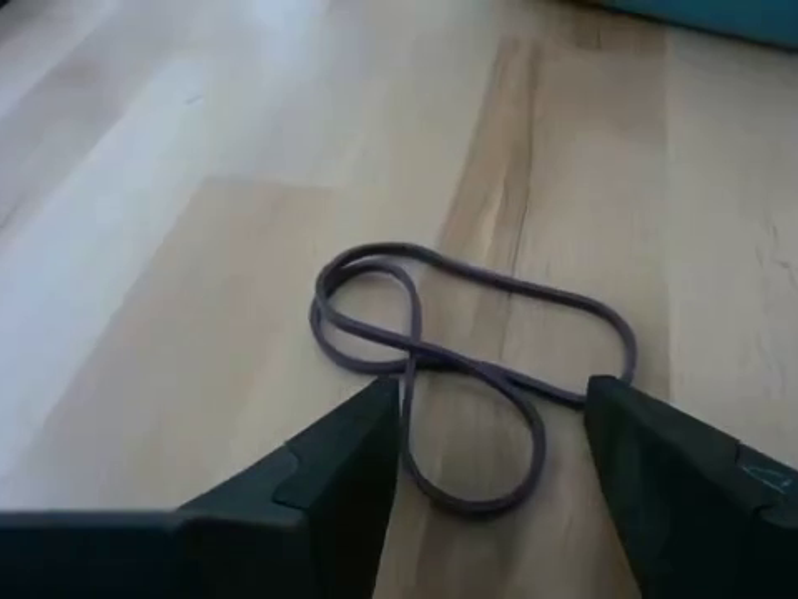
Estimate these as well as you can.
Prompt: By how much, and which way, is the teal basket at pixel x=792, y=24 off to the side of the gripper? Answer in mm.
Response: 96 mm right

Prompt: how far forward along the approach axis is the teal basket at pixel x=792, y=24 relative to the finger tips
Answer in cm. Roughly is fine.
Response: 9 cm

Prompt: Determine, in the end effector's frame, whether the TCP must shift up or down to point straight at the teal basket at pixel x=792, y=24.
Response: up

